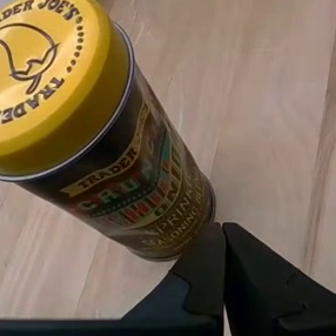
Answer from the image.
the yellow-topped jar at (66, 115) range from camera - 80 mm
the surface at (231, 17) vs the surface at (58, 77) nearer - the surface at (58, 77)
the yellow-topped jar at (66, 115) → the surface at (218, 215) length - 106 mm
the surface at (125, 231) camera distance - 132 mm
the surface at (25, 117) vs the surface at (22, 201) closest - the surface at (25, 117)
